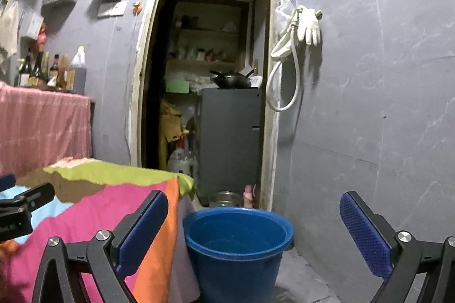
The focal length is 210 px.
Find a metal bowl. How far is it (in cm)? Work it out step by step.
Position in the image: (224, 198)
Edge pixels: (209, 199), (243, 198)
Span in pixels = sqrt((243 - 209)**2 + (199 - 198)**2) = 34 px
Real span ~ 22.6 cm
Distance = focal length * real span / span in pixels = 210 * 22.6 / 34 = 139.6 cm
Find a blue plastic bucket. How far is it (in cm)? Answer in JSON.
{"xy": [235, 246], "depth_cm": 57.2}
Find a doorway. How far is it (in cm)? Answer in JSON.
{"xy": [216, 0], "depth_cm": 211.2}
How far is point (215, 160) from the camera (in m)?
1.391
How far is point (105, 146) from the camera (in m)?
0.854
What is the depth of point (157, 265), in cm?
20.1
